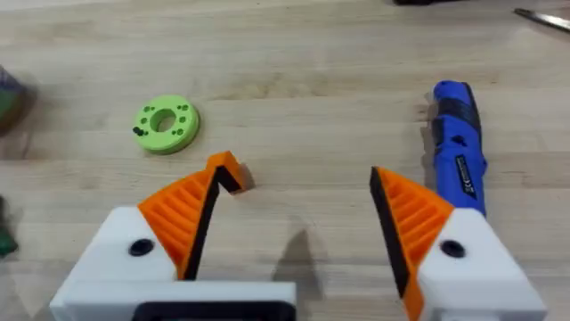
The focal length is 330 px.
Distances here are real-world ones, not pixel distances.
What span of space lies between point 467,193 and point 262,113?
27.5 centimetres

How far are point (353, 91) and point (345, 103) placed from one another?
0.023m

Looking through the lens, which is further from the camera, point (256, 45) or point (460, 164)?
point (256, 45)

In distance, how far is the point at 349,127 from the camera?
0.438 metres

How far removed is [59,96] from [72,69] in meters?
0.054

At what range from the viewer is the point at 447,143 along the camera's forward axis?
376 mm

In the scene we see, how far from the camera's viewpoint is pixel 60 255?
41.5cm

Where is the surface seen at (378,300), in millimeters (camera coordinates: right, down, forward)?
(97, 156, 350)

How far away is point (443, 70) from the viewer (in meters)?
0.456

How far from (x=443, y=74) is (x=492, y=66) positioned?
0.066 meters

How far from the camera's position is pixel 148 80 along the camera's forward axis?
51.6 centimetres

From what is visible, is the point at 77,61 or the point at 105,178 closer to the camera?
the point at 105,178

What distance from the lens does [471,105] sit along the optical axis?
1.283 feet

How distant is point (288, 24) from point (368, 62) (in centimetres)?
14.9

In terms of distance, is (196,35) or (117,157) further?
(196,35)

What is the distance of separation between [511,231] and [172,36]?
56.1cm

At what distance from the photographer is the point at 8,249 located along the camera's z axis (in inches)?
16.40

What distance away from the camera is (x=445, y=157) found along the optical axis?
1.206 ft

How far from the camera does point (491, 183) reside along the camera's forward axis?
386 mm

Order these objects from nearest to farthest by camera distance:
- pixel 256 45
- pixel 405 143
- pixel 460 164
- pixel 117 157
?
pixel 460 164 < pixel 405 143 < pixel 117 157 < pixel 256 45

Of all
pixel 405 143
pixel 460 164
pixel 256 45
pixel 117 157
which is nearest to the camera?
pixel 460 164

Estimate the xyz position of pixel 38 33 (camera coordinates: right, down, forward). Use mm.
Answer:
(-457, -224, 594)

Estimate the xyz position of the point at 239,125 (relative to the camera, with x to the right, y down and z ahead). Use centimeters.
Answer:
(-7.0, -4.3, 46.1)
